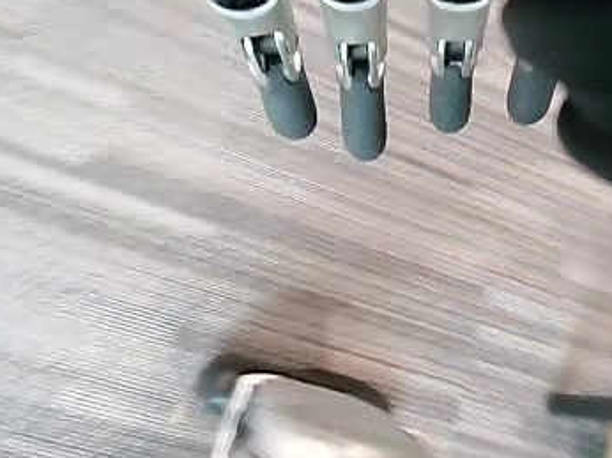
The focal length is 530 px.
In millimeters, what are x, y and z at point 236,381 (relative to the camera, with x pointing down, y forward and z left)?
(144, 531, 63)

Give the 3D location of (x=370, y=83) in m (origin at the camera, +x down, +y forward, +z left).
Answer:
(-0.045, 0.162, -0.020)

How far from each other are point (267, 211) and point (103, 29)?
0.786 ft

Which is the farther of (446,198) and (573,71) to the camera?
(446,198)

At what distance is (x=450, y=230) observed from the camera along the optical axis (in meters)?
0.58

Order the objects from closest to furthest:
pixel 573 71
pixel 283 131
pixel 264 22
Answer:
pixel 573 71, pixel 264 22, pixel 283 131

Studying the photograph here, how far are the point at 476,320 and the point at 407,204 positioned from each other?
0.15 meters

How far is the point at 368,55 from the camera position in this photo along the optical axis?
0.15 m

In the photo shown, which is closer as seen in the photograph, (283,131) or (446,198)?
(283,131)

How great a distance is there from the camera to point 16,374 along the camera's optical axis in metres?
0.52

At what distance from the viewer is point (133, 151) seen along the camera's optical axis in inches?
22.04

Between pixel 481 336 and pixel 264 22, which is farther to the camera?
pixel 481 336

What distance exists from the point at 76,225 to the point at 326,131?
0.837 feet

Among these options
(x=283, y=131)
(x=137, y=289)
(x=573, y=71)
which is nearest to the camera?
(x=573, y=71)

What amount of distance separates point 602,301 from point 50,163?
599 mm

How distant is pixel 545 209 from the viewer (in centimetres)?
59.4

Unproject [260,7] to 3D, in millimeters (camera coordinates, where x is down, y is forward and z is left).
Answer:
(-51, 126, 10)

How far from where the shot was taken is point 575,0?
1.79 inches

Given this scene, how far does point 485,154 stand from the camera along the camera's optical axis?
0.60m

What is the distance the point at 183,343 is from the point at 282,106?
1.361ft

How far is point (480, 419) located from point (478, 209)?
229mm

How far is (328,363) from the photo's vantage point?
544mm

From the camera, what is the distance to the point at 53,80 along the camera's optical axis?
0.56m
